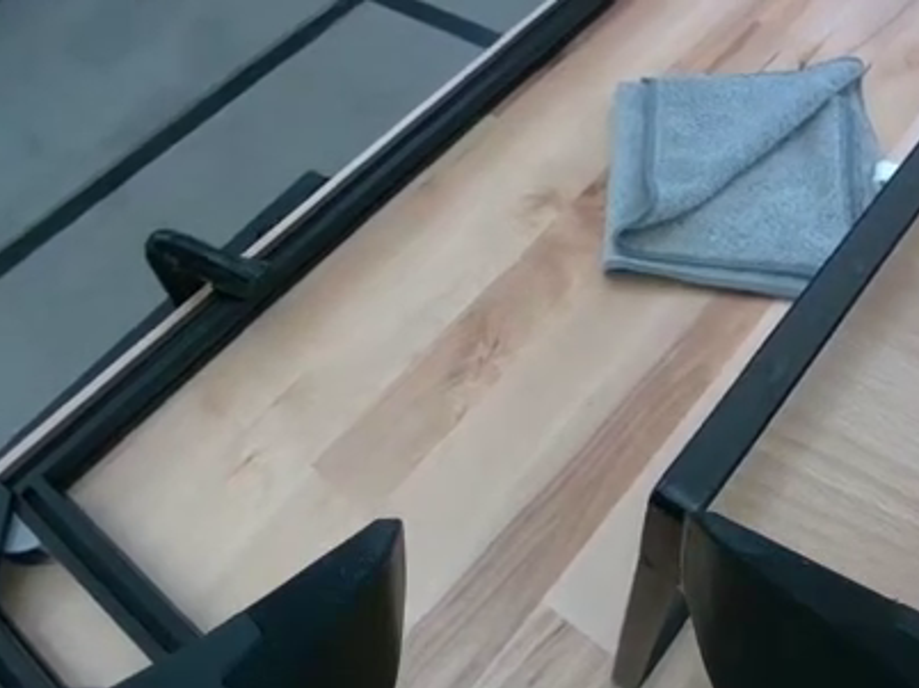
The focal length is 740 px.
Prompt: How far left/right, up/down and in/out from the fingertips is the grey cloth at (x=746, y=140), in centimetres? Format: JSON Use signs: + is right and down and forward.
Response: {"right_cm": 14.9, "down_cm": -6.1, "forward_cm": 36.5}

